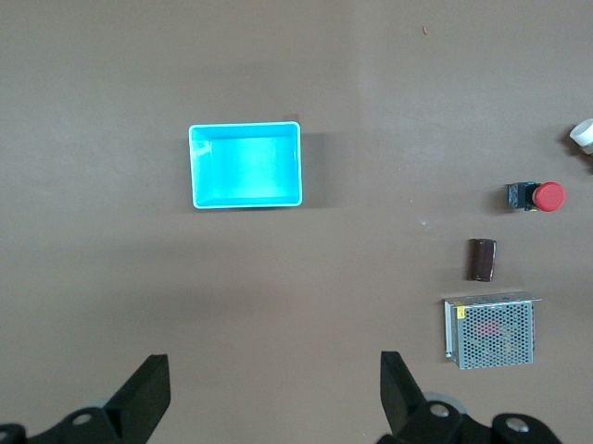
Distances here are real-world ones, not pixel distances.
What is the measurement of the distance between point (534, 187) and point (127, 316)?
2.056ft

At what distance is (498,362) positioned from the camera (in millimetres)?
530

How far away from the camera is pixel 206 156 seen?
1.679ft

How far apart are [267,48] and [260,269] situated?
1.064ft

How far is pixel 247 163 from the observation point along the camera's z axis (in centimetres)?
53.1

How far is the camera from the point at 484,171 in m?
0.529

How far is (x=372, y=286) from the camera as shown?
1.810 feet

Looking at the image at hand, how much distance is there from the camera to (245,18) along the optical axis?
1.666 ft

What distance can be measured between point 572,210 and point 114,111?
0.698 meters

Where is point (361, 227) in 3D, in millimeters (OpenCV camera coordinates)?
(94, 2, 541)

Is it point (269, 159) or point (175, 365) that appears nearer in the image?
point (269, 159)

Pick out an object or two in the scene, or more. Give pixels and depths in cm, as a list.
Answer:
- cyan box [246, 164]: 53.1 cm

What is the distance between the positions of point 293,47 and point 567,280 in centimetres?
54.3

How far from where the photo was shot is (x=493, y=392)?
1.871 ft

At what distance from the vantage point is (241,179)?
0.534 m

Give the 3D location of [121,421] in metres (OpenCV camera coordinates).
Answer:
(-0.056, 0.062, 0.112)
